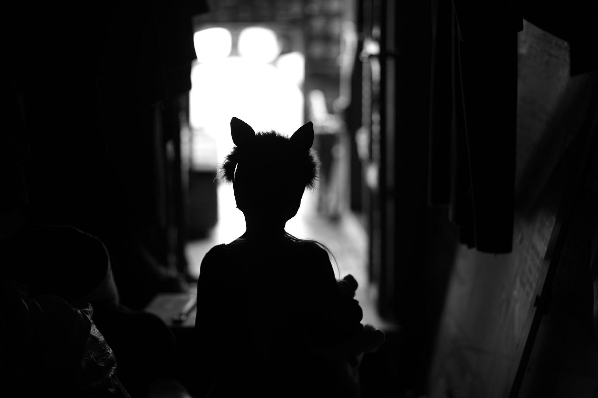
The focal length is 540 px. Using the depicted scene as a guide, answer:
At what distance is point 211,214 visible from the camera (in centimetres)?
550

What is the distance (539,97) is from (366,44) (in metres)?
2.71

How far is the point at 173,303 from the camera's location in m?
2.42

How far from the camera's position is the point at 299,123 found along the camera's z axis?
9.33 metres

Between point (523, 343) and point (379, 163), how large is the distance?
1563 millimetres

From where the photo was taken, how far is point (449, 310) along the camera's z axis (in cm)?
226

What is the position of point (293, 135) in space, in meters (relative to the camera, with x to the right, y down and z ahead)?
(-0.01, -0.14, 1.21)

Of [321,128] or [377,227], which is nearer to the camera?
[377,227]

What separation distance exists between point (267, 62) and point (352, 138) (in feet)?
11.3

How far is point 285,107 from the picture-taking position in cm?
920

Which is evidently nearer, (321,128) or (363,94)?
(363,94)

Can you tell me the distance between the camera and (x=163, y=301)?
2436 mm

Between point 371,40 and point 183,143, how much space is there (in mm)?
2252

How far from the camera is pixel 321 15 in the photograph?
8.75 m

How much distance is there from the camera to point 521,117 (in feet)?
5.68

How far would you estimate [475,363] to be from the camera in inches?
69.8

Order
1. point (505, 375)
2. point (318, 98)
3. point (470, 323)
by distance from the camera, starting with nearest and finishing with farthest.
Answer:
point (505, 375) < point (470, 323) < point (318, 98)

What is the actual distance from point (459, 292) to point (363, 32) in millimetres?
1965

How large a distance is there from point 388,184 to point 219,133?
22.0 ft

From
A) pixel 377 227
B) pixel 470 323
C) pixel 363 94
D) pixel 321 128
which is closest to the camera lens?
pixel 470 323

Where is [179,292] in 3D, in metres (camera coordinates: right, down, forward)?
(-0.63, 0.49, 2.87)

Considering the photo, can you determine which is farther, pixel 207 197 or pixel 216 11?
pixel 216 11

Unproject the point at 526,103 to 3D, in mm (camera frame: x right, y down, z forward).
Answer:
(710, -298, 1690)
